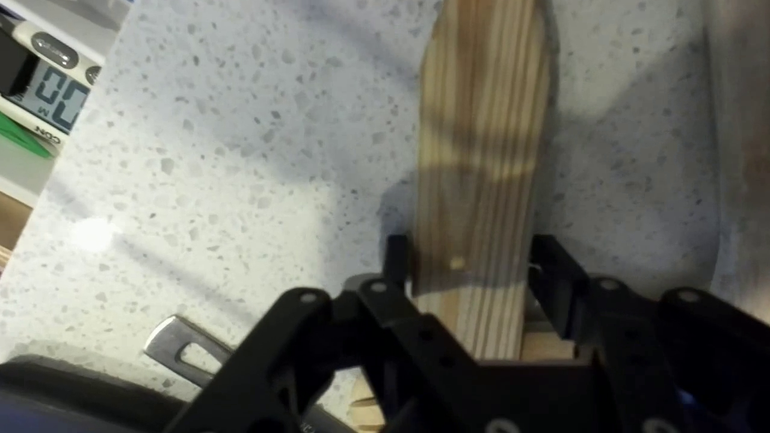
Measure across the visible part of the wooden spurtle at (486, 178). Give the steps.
Real size ≈ 4.1 cm
Endpoints: (417, 175), (533, 181)
Size in the image = sqrt((533 - 417)^2 + (181 - 175)^2) = 116 px
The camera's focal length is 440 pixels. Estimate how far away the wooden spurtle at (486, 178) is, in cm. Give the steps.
Distance from the camera = focal length * real size / size in the image = 440 * 4.1 / 116 = 15.6 cm
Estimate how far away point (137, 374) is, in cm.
17.4
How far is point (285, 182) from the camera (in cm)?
15.5
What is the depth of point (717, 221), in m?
0.172
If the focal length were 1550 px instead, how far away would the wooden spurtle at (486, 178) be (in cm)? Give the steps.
Distance from the camera = focal length * real size / size in the image = 1550 * 4.1 / 116 = 54.8 cm
